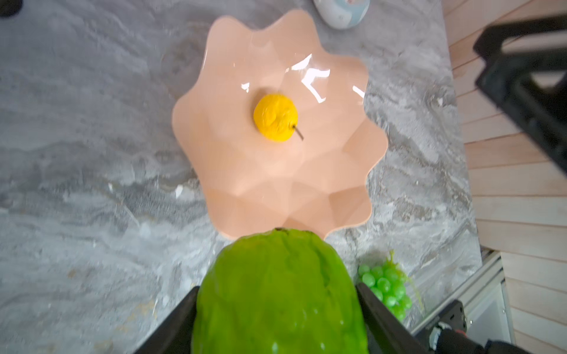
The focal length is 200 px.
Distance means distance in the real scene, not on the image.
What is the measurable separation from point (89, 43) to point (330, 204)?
12.07 inches

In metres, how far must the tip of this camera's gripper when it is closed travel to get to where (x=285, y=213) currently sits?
0.16

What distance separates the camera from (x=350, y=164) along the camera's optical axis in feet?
0.89

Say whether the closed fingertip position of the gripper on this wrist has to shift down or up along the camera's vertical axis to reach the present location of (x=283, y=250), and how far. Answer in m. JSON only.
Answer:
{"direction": "up", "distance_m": 0.025}

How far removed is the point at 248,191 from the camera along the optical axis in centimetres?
24.0

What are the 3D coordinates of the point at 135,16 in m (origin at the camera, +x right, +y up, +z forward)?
(-0.154, 0.167, 0.215)

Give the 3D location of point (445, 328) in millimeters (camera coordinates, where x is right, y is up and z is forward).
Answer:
(326, -266, 385)

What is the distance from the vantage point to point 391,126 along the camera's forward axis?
0.37 m

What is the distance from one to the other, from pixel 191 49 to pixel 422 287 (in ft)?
1.78

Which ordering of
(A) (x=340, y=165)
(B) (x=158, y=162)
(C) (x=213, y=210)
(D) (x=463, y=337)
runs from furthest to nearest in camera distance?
(D) (x=463, y=337)
(A) (x=340, y=165)
(B) (x=158, y=162)
(C) (x=213, y=210)

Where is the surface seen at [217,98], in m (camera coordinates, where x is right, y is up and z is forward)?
(-0.068, 0.088, 0.223)

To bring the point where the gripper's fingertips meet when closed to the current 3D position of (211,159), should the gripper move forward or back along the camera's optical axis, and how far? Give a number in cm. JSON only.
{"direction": "forward", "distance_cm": 12.6}

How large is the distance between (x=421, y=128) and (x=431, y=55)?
16.4 cm

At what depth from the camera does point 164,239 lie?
21.8 cm

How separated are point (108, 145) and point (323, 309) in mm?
242

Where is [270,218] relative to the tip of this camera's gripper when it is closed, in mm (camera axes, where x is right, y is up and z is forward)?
(-9, 11, 142)

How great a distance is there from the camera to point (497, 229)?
1.707 ft

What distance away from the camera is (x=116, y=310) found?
19.9 centimetres

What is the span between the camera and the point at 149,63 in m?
0.22

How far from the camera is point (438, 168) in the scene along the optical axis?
42.8 cm

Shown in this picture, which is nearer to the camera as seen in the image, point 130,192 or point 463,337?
point 130,192

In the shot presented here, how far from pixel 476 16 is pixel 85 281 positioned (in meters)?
0.84

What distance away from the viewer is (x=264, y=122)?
0.23 meters

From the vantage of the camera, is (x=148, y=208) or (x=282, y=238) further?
(x=148, y=208)

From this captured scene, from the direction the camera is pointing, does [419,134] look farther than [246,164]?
Yes

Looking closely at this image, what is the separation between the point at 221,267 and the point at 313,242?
0.132ft

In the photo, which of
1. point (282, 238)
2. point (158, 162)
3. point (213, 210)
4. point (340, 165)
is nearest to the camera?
point (282, 238)
